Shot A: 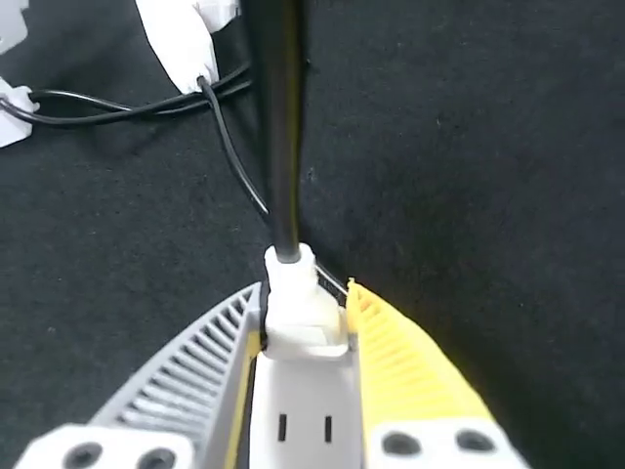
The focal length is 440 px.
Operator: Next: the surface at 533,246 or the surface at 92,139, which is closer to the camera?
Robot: the surface at 533,246
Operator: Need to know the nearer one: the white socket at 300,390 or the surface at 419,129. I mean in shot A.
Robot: the white socket at 300,390
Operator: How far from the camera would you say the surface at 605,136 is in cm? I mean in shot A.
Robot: 17.5 cm
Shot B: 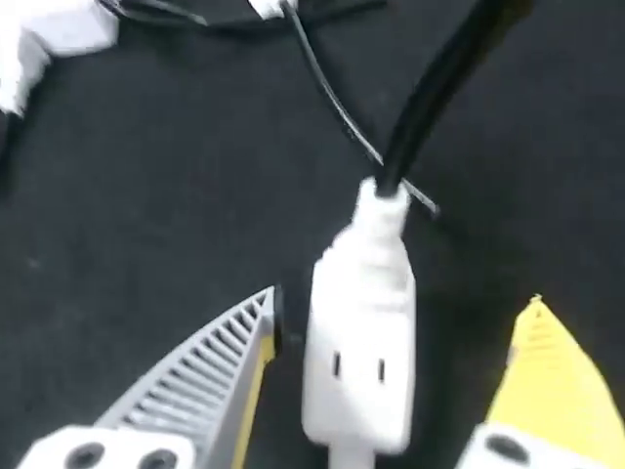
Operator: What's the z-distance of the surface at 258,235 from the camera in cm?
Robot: 16.7 cm
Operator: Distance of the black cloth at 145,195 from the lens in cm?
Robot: 18.0 cm
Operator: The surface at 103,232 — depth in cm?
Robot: 17.3 cm
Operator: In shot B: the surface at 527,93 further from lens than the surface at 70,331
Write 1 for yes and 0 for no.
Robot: 1
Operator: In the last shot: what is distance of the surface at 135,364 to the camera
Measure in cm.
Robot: 14.8 cm
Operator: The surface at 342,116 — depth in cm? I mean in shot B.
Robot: 18.7 cm
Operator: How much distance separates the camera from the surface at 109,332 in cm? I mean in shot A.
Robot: 15.9 cm
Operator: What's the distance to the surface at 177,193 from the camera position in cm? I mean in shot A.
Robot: 18.5 cm
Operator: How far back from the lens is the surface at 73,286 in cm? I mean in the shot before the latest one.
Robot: 17.0 cm
